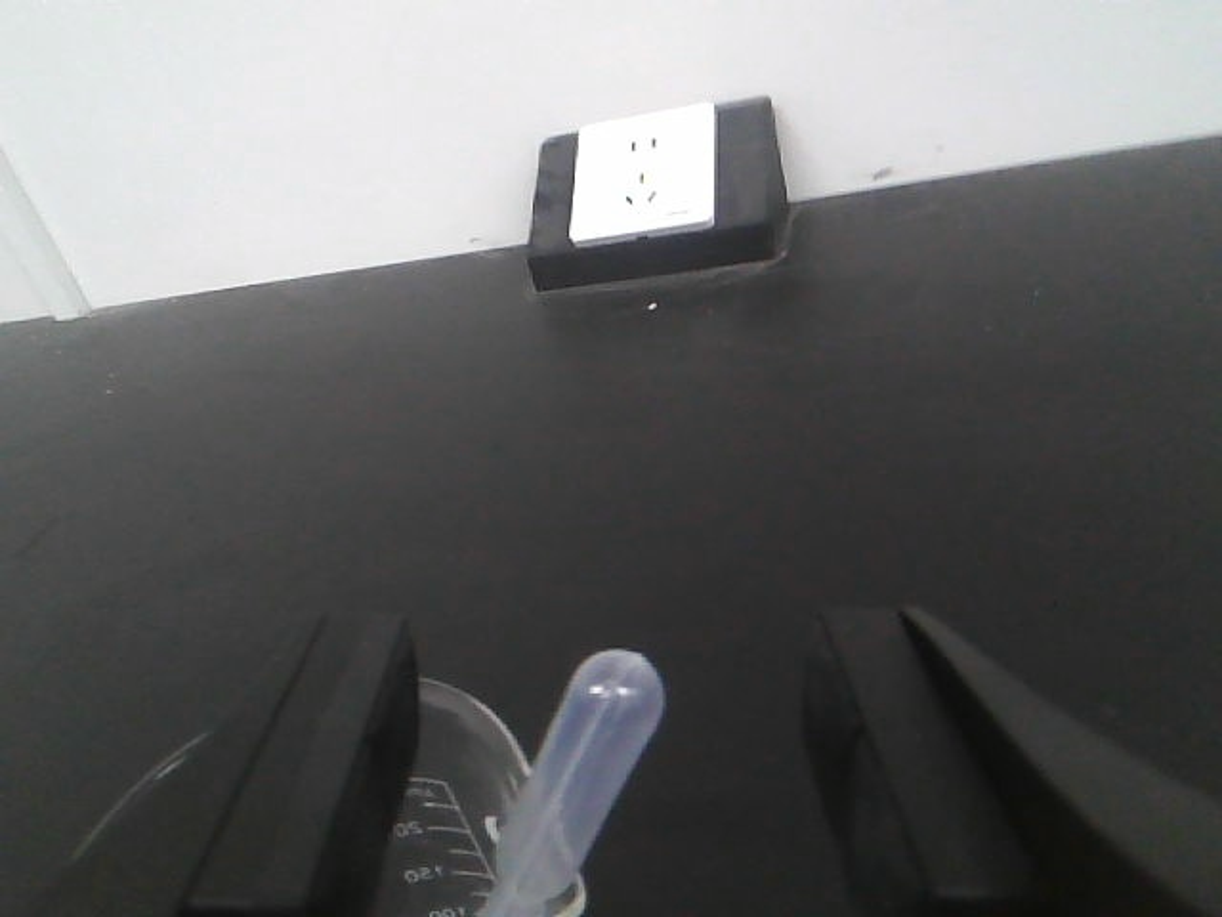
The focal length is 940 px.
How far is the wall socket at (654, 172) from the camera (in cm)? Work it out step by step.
Real span ≈ 8.8 cm
Opposite edges: (573, 184), (715, 164)
Apparent span = sqrt((715 - 573)^2 + (184 - 164)^2) = 143 px
Distance = focal length * real span / apparent span = 940 * 8.8 / 143 = 57.8 cm
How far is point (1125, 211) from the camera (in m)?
0.473
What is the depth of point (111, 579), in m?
0.420
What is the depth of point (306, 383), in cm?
55.1
